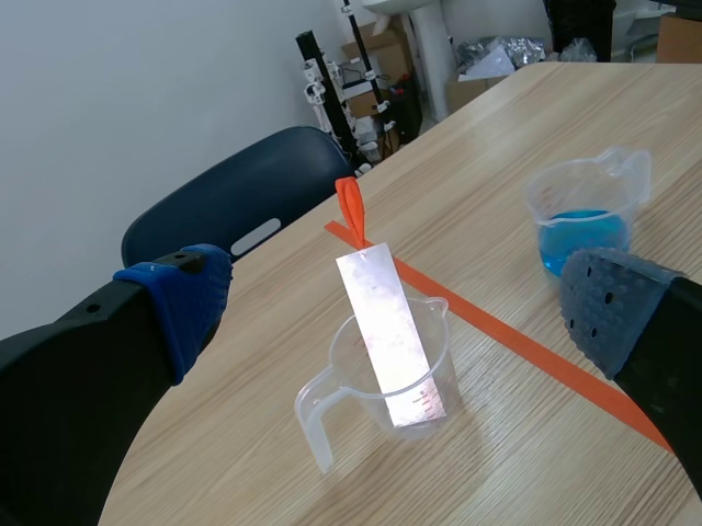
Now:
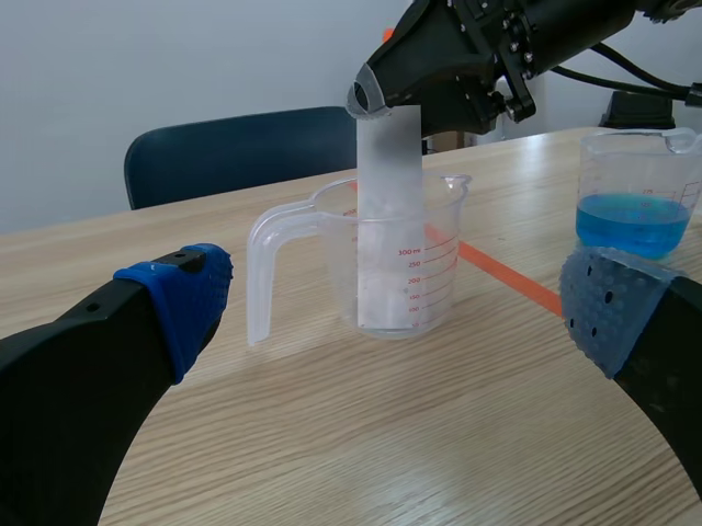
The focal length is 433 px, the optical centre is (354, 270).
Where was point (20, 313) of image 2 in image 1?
[132, 476]
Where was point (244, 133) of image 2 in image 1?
[214, 189]
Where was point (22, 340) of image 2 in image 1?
on the gripper
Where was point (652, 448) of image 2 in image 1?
[624, 499]
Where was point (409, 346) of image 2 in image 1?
[438, 436]
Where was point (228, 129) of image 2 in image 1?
[199, 192]
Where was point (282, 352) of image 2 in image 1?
[347, 467]
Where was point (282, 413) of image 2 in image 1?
out of view
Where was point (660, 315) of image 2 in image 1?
on the gripper
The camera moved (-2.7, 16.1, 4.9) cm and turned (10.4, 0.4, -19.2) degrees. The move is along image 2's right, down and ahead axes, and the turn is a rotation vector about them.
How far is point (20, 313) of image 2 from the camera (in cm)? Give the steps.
In image 1: (132, 476)
Lens distortion: small
Without the rotation = (132, 476) rotated by (-10.4, -0.4, 19.2) degrees = (32, 484)
Disparity in y = 484 - 313 = 171 px
Pixels from centre = 484 - 270 = 214 px
Depth = (focal length · move down - pixels from centre · move ahead) / disparity = (433 · 16.1 - 214 · 4.9) / 171 = (6971.3 - 1048.6) / 171 = 5922.7 / 171 = 34.6 cm
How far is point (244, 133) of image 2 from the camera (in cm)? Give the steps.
In image 1: (214, 189)
Lens distortion: small
Without the rotation = (214, 189) rotated by (-10.4, -0.4, 19.2) degrees = (235, 226)
Disparity in y = 226 - 133 = 93 px
Pixels from centre = 226 - 270 = -44 px
Depth = (focal length · move down - pixels from centre · move ahead) / disparity = (433 · 16.1 - (-44) · 4.9) / 93 = (6971.3 - (-215.6)) / 93 = 7186.9 / 93 = 77.3 cm
